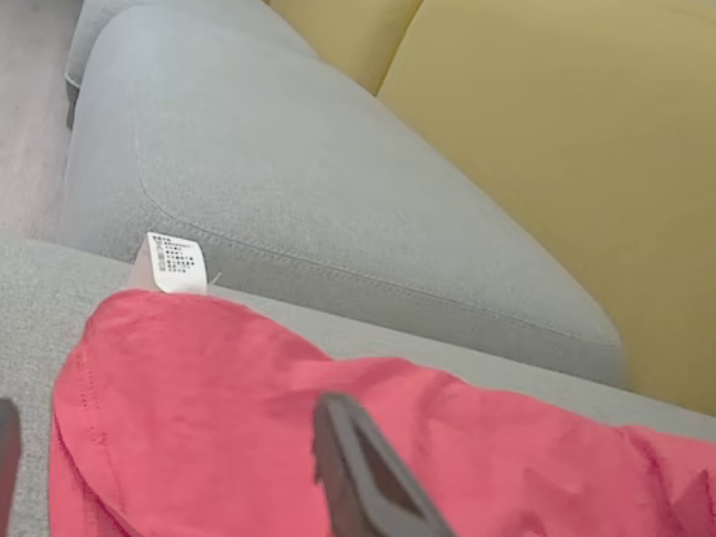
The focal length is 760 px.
Looking at this photo, is point [563, 523] or point [446, 150] farther from where the picture was taken?
=> Point [446, 150].
From where the camera stands, is point [407, 44] or point [574, 127] closer?
=> Point [574, 127].
Work out how much farther point [361, 75] lies from the camera than point [152, 347] does. Measure in meters. A rough figure will do.
=> About 1.52 m.
Tell me how far into the scene point [178, 62] sits, measured from the camera. Measure in meters. A rough figure will do.
=> About 1.07 m.
